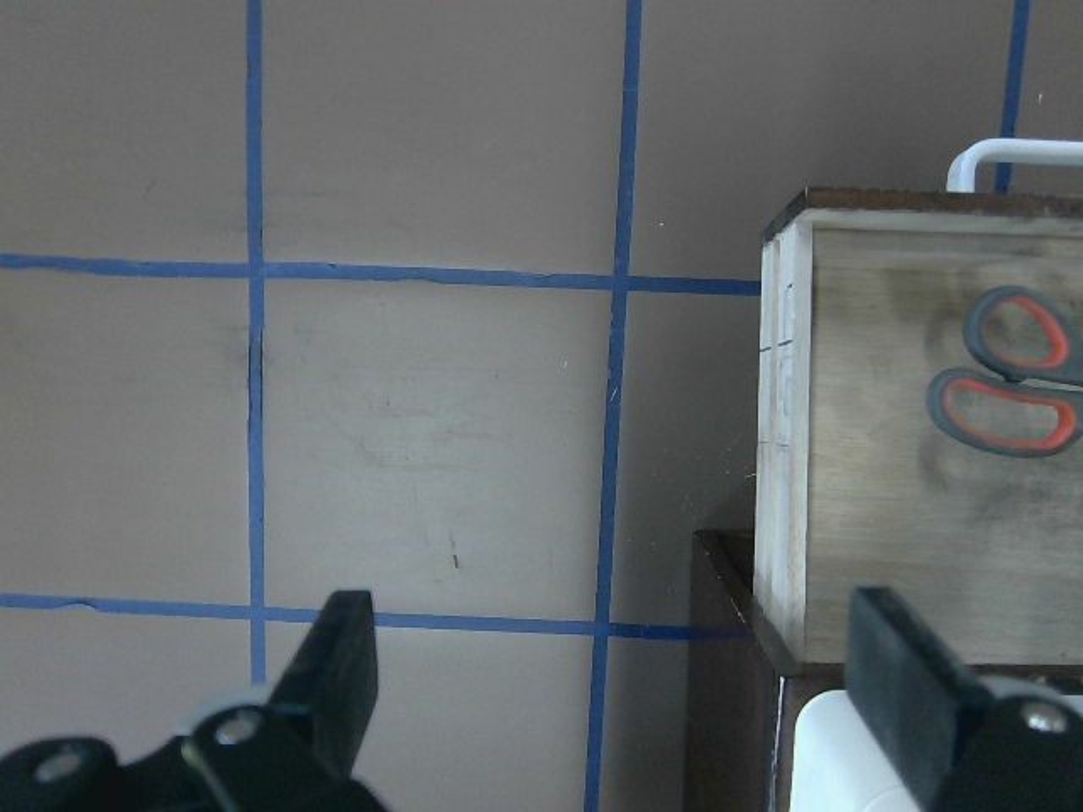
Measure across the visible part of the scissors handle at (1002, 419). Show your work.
Physical size: about 3.7 cm
Edge pixels: (996, 451), (1011, 382)
Size in pixels = sqrt((1011 - 996)^2 + (451 - 382)^2) = 71 px
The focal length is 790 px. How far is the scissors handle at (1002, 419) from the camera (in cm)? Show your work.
Distance = focal length * physical size / size in pixels = 790 * 3.7 / 71 = 41.2 cm
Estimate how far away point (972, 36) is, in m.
0.495
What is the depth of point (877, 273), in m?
0.414
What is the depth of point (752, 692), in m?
0.364
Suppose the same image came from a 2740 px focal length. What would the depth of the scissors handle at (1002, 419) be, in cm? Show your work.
Distance = focal length * physical size / size in pixels = 2740 * 3.7 / 71 = 142.8 cm
